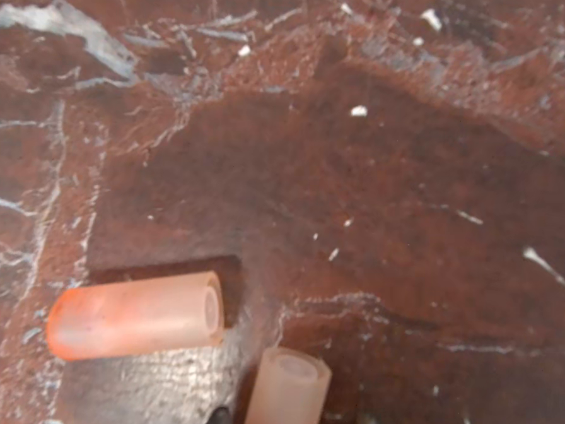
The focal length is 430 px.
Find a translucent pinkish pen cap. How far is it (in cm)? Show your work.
Location: (159, 313)
Edges: (47, 327), (222, 307)
Span in the image = √((222 − 47)² + (327 − 307)²) = 176 px
Actual span ≈ 3.8 cm
Distance = focal length × actual span / span in the image = 430 × 3.8 / 176 = 9.3 cm
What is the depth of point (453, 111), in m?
0.098
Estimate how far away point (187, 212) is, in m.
0.104
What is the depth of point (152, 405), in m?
0.104
